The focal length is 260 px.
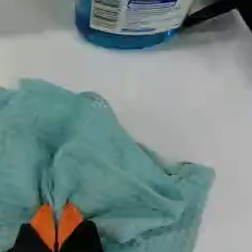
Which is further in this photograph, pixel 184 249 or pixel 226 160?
pixel 226 160

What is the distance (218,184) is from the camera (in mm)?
249

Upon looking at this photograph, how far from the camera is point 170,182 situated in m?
0.20

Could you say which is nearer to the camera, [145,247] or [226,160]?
[145,247]

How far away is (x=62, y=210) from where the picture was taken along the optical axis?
146mm

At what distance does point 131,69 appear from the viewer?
291mm

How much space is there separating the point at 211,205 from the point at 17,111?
0.18 metres

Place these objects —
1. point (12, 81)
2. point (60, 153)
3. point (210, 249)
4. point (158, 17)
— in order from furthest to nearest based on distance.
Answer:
point (158, 17) → point (12, 81) → point (210, 249) → point (60, 153)

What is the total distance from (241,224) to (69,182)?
155mm

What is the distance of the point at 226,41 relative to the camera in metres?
0.34

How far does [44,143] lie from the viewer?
0.596 feet

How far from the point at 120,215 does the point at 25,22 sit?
236mm

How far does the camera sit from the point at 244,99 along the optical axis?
302mm

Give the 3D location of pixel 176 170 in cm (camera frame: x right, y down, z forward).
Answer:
(3.9, 3.7, 22.3)

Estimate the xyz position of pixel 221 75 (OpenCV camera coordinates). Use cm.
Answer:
(9.2, -4.9, 31.1)

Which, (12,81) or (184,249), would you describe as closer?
(184,249)

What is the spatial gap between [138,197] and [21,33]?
0.714ft

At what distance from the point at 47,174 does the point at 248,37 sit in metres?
0.28

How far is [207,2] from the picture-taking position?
36.1 centimetres

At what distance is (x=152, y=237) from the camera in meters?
0.19

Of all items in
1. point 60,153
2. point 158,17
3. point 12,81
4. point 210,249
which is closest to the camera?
point 60,153

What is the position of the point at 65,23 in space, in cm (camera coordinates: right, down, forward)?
(-6.8, -11.3, 30.2)

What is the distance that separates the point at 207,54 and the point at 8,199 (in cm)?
25.8
